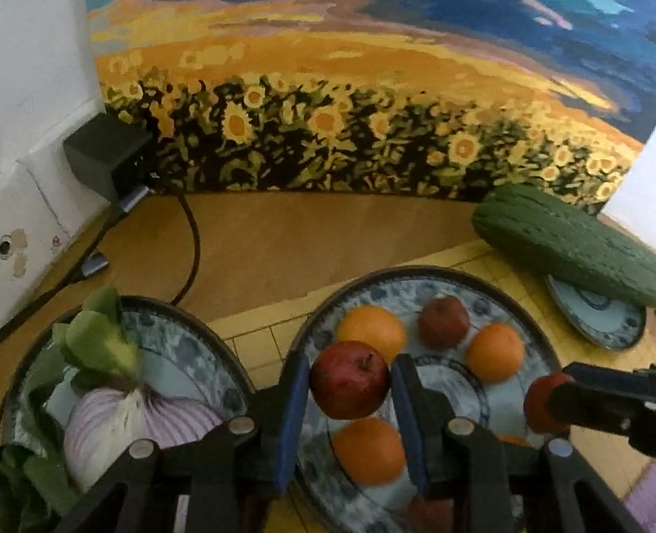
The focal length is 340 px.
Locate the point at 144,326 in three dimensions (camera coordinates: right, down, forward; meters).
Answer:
(-0.109, 0.035, 0.174)

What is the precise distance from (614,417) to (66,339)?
253 mm

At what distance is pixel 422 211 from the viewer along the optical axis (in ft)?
0.897

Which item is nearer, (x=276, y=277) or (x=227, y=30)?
(x=227, y=30)

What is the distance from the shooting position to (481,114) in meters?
0.214

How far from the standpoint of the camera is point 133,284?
0.207m

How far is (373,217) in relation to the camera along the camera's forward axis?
26.3 centimetres

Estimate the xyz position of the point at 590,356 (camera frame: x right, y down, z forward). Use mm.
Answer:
(209, 71, 198)

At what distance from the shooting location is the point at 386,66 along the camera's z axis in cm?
18.7

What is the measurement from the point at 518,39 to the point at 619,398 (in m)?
0.224

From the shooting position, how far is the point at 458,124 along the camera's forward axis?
222mm

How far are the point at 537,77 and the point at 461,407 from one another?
238mm

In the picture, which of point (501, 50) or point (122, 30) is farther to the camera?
point (501, 50)

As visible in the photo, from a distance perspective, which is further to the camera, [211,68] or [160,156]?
[160,156]

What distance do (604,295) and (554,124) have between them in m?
0.151

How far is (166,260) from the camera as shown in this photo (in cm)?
22.2

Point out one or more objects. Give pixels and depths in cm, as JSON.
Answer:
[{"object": "purple onion", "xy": [132, 423], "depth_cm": 9.9}, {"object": "sunflower painting", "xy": [361, 123], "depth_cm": 22.3}, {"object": "red apple", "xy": [350, 380], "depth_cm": 11.1}]

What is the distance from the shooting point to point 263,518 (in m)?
0.118
